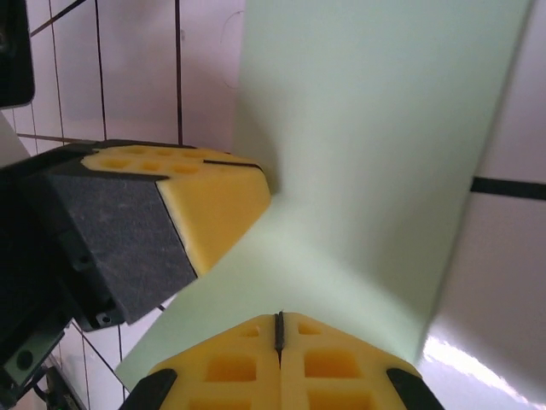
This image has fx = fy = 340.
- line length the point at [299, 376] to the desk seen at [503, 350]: 6.0 cm
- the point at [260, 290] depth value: 14.8 cm
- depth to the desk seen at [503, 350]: 8.6 cm
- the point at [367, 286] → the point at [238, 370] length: 5.5 cm
